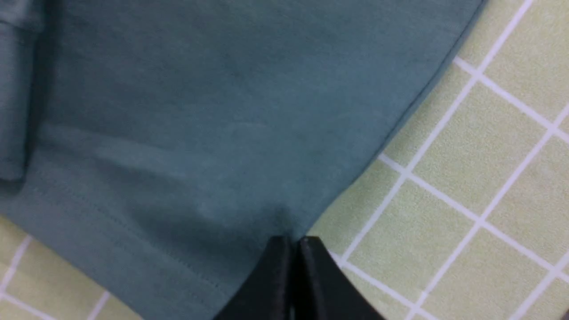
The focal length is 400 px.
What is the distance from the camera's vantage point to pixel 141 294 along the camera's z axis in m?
0.169

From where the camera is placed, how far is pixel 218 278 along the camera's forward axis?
171 millimetres

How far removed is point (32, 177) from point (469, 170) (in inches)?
7.32

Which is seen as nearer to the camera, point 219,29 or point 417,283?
point 219,29

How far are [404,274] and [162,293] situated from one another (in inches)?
4.35

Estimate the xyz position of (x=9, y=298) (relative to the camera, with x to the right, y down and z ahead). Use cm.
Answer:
(-12.5, 6.0, 18.0)

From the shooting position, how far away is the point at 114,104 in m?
0.161

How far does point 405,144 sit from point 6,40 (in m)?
0.161

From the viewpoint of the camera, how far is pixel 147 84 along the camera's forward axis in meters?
0.160

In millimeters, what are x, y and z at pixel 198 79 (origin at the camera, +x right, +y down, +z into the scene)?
(-36, -34, 161)

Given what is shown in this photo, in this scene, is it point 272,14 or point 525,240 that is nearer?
point 272,14

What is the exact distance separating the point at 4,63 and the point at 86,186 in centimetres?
5.3

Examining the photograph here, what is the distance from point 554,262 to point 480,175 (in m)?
0.060

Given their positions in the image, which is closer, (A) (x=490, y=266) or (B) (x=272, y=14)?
(B) (x=272, y=14)

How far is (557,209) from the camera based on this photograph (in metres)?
0.189

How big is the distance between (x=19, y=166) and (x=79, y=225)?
32 millimetres

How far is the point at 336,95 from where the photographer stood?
0.163 m

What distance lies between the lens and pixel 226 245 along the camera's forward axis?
0.167 meters

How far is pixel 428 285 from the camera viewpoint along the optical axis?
7.60 inches

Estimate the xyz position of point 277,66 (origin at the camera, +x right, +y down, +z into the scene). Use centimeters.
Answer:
(-0.4, -4.0, 16.2)

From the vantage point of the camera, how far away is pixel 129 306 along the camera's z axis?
6.69 inches
